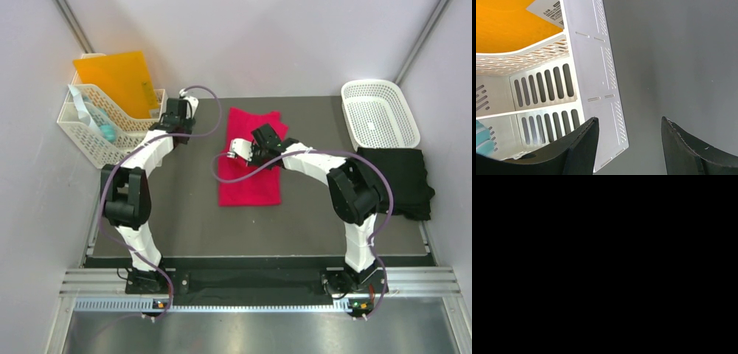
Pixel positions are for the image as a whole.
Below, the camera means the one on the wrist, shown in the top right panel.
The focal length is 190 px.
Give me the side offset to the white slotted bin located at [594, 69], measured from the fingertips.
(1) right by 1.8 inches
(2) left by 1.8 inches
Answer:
(2)
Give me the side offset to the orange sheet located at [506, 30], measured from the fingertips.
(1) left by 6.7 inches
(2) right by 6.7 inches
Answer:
(1)
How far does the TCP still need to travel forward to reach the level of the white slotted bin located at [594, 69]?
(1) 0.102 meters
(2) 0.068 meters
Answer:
(1)
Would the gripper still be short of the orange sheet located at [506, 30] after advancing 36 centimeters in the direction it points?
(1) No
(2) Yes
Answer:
(1)
